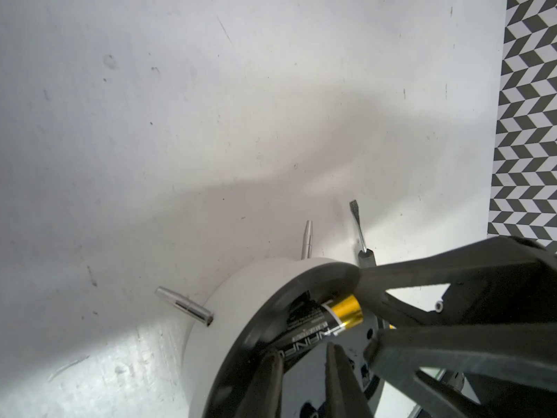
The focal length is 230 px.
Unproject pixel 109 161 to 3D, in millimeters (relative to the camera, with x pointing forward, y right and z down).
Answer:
(100, -71, -18)

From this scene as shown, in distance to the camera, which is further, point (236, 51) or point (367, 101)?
point (367, 101)

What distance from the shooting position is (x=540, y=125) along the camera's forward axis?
1.410ft

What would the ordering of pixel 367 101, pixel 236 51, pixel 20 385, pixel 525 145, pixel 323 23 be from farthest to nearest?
1. pixel 525 145
2. pixel 367 101
3. pixel 323 23
4. pixel 236 51
5. pixel 20 385

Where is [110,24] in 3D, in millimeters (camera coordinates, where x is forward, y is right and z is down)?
(99, -67, -69)

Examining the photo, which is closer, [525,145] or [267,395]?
[267,395]

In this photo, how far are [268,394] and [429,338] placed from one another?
2.35 inches

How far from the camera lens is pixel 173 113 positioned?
11.4 centimetres

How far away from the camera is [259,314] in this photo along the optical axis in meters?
0.088

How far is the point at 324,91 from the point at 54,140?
15.4 cm

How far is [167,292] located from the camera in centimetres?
11.5

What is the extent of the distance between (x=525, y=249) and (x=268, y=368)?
0.418 feet

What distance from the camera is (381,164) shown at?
0.728ft

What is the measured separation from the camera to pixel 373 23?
201mm

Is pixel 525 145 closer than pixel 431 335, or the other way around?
pixel 431 335

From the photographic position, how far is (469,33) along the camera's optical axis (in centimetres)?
32.3

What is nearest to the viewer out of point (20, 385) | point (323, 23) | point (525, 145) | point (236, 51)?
point (20, 385)

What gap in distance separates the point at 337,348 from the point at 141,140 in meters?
0.115

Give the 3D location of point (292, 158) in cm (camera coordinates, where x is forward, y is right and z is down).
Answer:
(15.9, 1.0, -3.1)

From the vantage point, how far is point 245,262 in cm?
14.1

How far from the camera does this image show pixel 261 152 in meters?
0.144

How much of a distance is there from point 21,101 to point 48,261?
0.054 m

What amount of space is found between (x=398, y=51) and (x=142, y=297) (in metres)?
0.276
